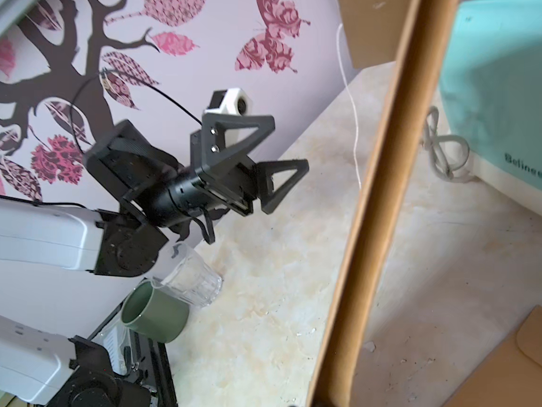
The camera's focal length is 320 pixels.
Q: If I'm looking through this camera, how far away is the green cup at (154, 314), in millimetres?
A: 519 millimetres
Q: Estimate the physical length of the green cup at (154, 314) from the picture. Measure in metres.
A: 0.111 metres
